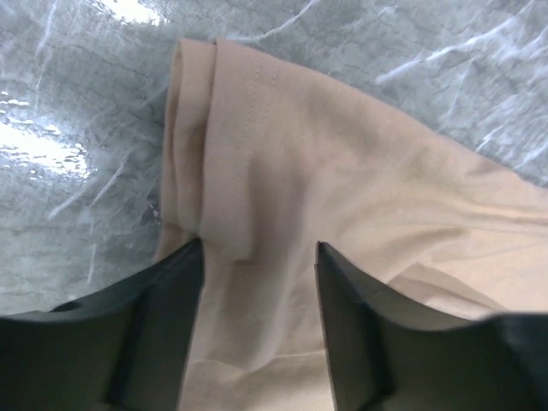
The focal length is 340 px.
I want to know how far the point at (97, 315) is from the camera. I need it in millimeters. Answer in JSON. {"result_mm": 66}
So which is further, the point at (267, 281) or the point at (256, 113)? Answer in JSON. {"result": "point at (267, 281)"}
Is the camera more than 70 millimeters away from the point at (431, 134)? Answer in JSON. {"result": true}
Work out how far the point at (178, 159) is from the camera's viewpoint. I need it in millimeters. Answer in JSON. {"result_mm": 132}
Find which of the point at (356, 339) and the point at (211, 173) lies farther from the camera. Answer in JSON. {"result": "point at (211, 173)"}
